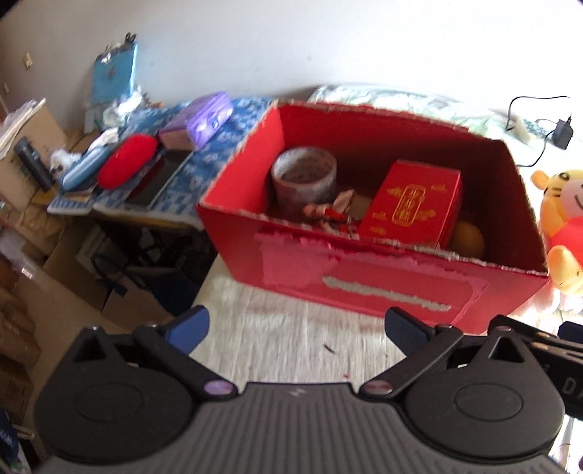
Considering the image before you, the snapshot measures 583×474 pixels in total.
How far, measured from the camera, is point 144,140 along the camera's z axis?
1.570 ft

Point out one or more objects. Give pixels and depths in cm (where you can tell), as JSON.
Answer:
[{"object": "red case", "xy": [128, 166], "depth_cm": 45.0}, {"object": "red-and-white wrapper", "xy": [328, 212], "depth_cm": 29.7}, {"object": "round yellowish fruit", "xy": [470, 235], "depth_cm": 25.6}, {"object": "yellow plush tiger", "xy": [563, 222]}, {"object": "cluttered side table", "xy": [175, 175], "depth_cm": 46.7}, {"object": "red cardboard box", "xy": [364, 292], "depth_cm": 23.1}]

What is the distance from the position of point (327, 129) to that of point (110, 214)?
43.1 cm

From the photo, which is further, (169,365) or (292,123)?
(292,123)

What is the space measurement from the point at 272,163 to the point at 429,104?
45.5cm

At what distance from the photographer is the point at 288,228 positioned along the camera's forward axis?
19.1 cm

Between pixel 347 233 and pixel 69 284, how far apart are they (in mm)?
1225

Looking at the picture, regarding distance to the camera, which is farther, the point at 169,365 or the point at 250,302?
the point at 250,302

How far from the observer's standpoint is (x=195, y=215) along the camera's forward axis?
0.40 meters

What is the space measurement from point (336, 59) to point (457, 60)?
0.30m

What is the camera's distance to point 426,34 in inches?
16.93

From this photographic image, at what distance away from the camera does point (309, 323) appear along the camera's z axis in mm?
277

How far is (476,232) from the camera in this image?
0.26 metres

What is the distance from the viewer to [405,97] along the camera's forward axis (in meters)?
0.55

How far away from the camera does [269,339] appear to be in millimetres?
270

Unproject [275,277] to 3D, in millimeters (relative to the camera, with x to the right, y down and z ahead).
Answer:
(-24, 33, 263)

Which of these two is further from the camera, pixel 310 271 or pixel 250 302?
pixel 250 302

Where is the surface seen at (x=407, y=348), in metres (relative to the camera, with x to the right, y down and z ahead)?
(0.048, 0.047, 0.109)
